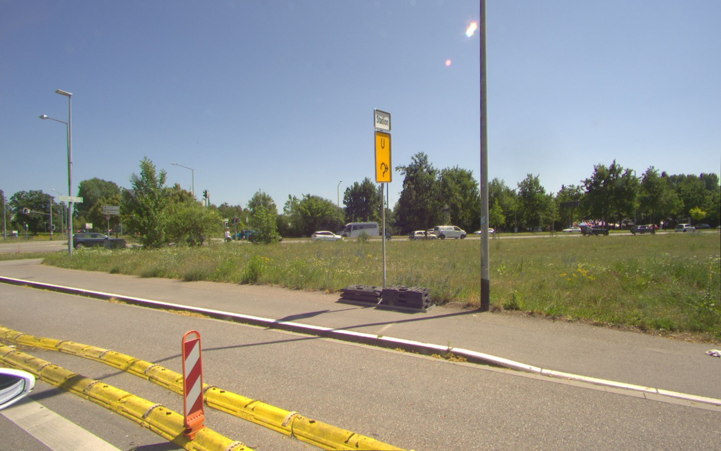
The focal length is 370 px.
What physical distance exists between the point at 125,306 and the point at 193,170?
47532 millimetres

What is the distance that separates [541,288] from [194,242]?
82.9ft

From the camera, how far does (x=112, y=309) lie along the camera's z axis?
24.9 feet

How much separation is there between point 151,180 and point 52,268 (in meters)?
11.0

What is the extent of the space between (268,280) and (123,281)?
15.4 ft

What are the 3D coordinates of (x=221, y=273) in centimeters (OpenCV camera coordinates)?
(-409, 115, 1080)

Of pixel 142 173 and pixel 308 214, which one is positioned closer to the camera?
pixel 142 173

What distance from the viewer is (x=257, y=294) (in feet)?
27.5

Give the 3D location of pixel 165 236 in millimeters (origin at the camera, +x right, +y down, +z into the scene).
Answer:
(-12843, 253, 24281)

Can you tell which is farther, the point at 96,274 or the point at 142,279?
the point at 96,274

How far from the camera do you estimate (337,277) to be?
927cm

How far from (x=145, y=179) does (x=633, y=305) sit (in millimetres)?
25893

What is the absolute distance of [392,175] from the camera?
7279 millimetres

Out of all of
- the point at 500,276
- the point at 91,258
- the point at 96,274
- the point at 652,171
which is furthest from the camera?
the point at 652,171

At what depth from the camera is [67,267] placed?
1497cm

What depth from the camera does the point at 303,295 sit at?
8090 mm

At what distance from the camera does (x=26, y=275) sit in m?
12.8

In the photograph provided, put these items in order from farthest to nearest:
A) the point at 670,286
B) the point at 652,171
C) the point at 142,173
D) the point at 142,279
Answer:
the point at 652,171 → the point at 142,173 → the point at 142,279 → the point at 670,286

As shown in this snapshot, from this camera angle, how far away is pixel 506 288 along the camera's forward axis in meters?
7.62

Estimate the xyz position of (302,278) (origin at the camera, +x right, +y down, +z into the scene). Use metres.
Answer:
(-1.43, 1.09, 9.04)

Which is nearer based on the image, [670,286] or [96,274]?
[670,286]

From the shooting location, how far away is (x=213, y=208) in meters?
28.6

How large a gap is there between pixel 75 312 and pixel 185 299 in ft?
6.40
